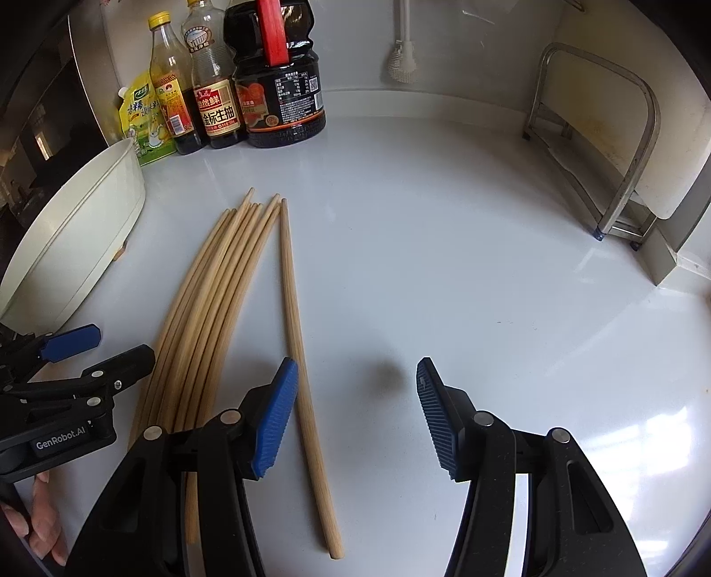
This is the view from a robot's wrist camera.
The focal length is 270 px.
the surface at 297,440 vs the surface at 129,252 farther ... the surface at 129,252
camera depth of the surface at 205,115 ... 250mm
the surface at 480,326/the surface at 580,262 closer to camera ... the surface at 480,326
